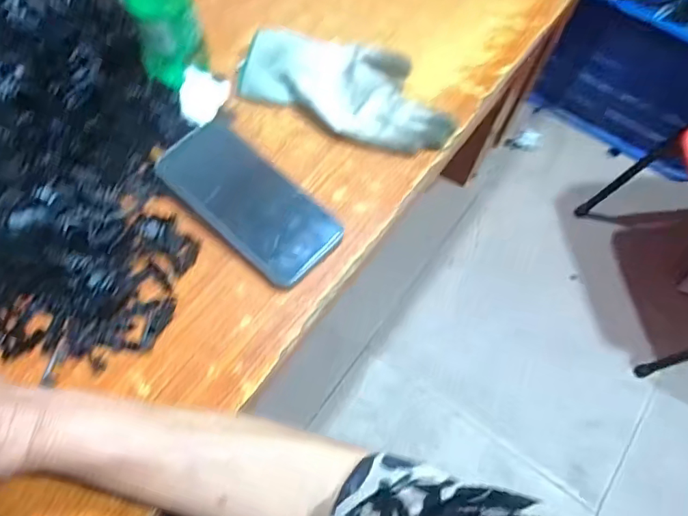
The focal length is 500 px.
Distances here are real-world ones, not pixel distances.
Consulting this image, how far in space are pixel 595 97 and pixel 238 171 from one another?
1105 millimetres

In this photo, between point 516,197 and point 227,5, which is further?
point 516,197

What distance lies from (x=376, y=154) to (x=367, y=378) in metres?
0.605

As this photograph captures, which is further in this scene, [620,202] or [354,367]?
[620,202]

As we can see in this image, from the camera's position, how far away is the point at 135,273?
40.4cm

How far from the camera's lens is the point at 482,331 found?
109.9cm

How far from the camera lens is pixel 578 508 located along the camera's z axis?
908mm

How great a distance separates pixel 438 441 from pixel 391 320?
0.832 ft

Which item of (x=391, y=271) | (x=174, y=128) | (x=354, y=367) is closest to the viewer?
(x=174, y=128)

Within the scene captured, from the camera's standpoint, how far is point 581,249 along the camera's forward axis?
1209 millimetres

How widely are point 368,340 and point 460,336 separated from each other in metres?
0.207

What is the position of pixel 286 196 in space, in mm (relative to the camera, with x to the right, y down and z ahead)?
(-51, -54, 442)

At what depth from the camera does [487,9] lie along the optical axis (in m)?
0.582

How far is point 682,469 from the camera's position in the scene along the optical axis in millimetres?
1197

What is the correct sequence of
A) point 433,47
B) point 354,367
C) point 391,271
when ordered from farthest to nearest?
point 391,271 → point 354,367 → point 433,47

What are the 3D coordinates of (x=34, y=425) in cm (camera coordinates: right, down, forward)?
(-18.6, 10.1, 28.7)

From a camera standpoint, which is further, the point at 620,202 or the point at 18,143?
the point at 620,202

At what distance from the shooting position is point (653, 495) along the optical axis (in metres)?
1.199

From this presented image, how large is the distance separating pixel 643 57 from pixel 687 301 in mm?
545

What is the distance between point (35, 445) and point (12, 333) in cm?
13.0

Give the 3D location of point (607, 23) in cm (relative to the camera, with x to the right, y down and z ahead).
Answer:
(57.9, -51.5, 116.5)

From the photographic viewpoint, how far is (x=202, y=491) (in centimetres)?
30.0

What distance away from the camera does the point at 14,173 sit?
15.66 inches
